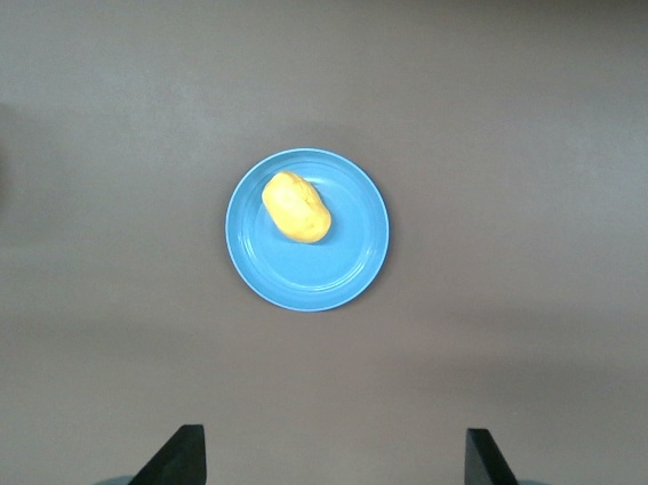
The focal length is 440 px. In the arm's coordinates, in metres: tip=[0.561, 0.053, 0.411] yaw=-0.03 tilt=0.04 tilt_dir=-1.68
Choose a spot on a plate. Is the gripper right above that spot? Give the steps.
Plate: pixel (343, 264)
Going straight down, the gripper lands at: (357, 275)
Offset right in the picture ≈ -0.018 m
Offset up in the picture ≈ 0.014 m
Picture right, in the arm's axes = (cos(yaw), sin(yaw)) = (cos(-0.03), sin(-0.03)) = (1.000, -0.030)
Picture up, in the arm's axes = (-sin(yaw), cos(yaw)) = (0.030, 1.000)
Move = offset right × picture right + offset up × picture up = -0.018 × (1.000, -0.030) + 0.014 × (0.030, 1.000) = (-0.018, 0.015) m
Target = tip + move = (0.561, 0.053) + (-0.018, 0.015) = (0.543, 0.068) m
Length of the move = √((-0.018)² + 0.015²) = 0.023 m
Lined up (within 0.02 m)? 0.023 ≥ 0.02, so no
